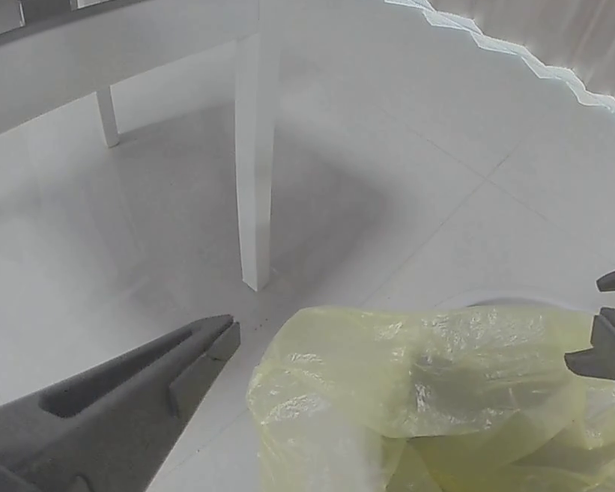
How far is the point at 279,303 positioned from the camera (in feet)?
1.71

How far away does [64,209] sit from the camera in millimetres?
562

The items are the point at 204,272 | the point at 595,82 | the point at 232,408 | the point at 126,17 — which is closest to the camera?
the point at 126,17

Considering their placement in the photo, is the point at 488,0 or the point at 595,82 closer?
the point at 595,82

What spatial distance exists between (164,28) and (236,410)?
38.4cm

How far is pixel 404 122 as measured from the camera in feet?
2.55

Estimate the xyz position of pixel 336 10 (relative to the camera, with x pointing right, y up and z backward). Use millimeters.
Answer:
(69, 761, -1113)

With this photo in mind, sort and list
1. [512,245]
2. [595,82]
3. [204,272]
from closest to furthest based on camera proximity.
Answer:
[204,272] < [512,245] < [595,82]

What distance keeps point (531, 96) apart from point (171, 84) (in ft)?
3.12

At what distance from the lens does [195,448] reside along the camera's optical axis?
0.41m

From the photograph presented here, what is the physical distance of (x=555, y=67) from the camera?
101.1 centimetres

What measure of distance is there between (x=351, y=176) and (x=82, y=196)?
1.434 ft

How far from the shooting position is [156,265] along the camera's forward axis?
532 millimetres

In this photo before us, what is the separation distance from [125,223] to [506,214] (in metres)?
0.62

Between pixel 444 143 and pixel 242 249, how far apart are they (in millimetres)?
498

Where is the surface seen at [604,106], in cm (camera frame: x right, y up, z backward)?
(94.8, 40.3, -94.7)

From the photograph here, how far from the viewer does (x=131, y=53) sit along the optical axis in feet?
0.62

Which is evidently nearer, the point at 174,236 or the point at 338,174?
the point at 174,236

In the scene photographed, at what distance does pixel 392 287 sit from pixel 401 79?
1.948 ft

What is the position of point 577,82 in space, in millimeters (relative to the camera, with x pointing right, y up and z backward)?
(878, 499, -982)

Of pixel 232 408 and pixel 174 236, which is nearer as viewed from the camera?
pixel 232 408

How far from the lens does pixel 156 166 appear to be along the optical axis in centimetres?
63.0

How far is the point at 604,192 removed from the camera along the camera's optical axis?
0.70 m
